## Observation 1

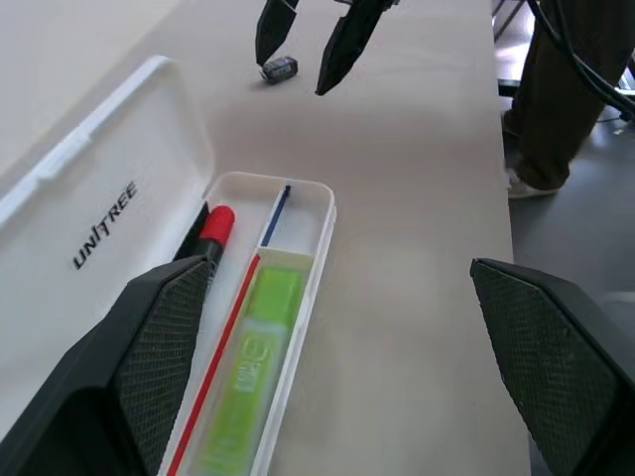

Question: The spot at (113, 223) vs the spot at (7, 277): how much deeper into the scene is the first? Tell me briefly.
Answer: 5.2 cm behind.

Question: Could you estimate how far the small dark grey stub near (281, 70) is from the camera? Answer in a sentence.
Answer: The camera is 38.0 cm from the small dark grey stub near (281, 70).

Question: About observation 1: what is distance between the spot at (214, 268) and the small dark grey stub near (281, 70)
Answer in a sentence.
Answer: My estimate is 23.0 cm.

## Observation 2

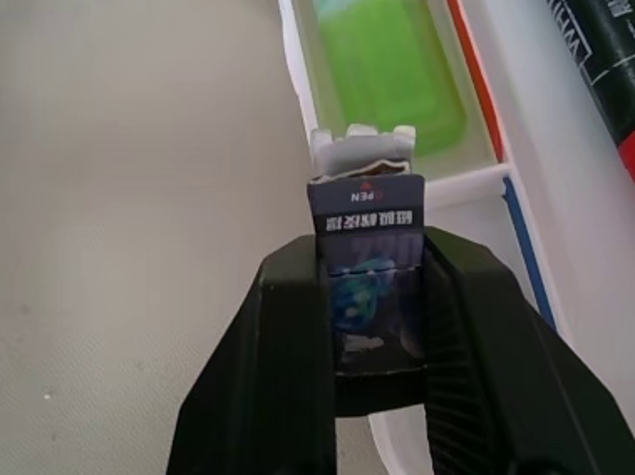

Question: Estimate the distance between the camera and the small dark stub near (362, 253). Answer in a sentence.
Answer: The depth is 8.7 cm.

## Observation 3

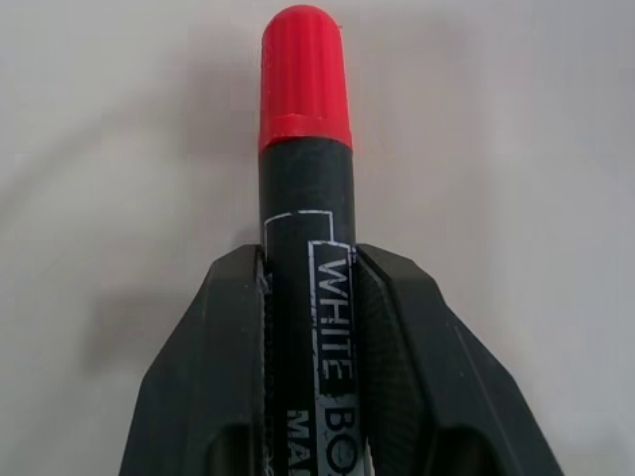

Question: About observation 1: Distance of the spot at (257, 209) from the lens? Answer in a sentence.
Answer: The camera is 27.9 cm from the spot at (257, 209).

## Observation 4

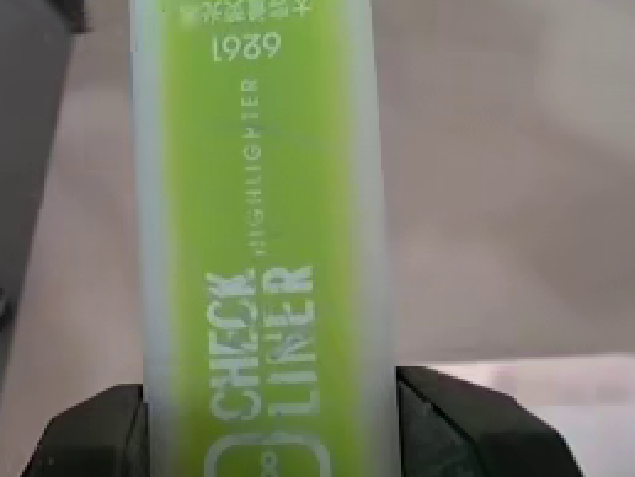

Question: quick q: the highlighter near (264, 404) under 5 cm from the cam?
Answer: no

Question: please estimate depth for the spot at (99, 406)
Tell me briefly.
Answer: Around 8.6 cm.

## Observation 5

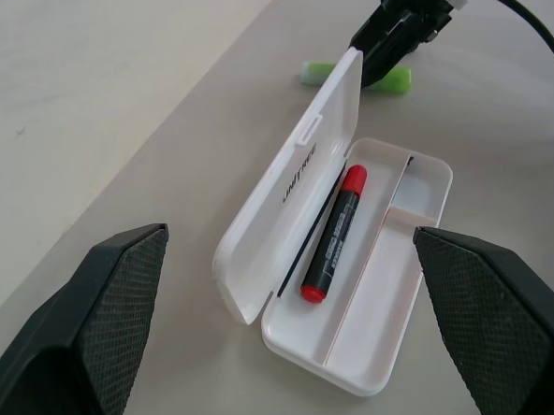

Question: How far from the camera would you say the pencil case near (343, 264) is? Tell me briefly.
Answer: Somewhere near 27.8 cm.

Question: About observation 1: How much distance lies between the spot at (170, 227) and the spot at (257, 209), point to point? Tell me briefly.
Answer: 6.1 cm or so.

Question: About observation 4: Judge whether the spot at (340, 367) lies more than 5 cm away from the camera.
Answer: yes

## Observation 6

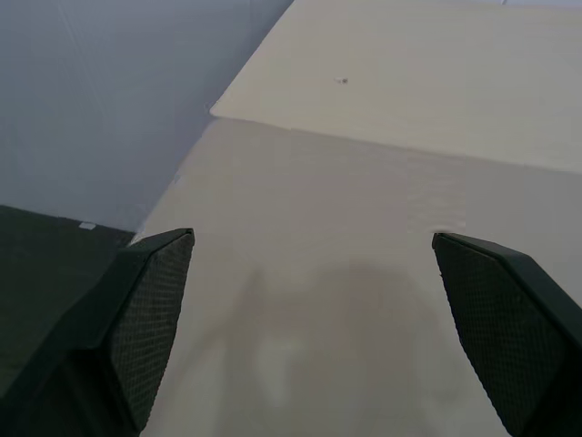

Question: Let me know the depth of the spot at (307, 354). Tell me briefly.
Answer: 17.8 cm.

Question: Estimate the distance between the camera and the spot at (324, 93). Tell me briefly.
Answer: 35.8 cm from the camera.

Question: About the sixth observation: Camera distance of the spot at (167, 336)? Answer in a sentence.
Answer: The spot at (167, 336) sits about 8.4 cm away.

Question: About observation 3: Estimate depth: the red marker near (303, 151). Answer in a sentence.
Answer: It's about 9.4 cm away.

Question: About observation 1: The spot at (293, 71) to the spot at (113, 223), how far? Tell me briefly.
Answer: Best guess: 26.4 cm.

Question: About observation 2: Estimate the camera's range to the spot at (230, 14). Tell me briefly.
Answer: Somewhere near 16.8 cm.

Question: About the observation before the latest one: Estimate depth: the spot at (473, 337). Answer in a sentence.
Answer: The spot at (473, 337) sits about 7.5 cm away.

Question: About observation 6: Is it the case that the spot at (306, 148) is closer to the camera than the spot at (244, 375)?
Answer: no

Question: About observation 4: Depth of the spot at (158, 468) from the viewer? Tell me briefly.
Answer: Somewhere near 8.8 cm.

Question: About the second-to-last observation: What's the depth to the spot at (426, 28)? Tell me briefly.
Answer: 32.3 cm from the camera.

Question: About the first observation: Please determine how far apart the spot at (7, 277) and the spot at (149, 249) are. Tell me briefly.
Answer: About 8.8 cm, straight-line.

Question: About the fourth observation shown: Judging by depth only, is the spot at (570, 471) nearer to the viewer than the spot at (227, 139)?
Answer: yes

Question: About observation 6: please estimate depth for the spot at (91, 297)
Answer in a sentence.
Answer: I'd estimate 6.6 cm.

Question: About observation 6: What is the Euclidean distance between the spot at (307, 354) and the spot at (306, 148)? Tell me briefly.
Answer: About 17.0 cm, straight-line.

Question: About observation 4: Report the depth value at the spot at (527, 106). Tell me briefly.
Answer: Looks like 36.0 cm.

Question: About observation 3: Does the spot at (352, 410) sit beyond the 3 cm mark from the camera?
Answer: yes

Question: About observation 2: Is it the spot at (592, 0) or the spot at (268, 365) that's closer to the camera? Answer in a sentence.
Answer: The spot at (268, 365) is closer to the camera.

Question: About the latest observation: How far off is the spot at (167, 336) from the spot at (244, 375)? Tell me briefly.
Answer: ~10.3 cm

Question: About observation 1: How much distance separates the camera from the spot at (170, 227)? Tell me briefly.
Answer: 24.8 cm from the camera.

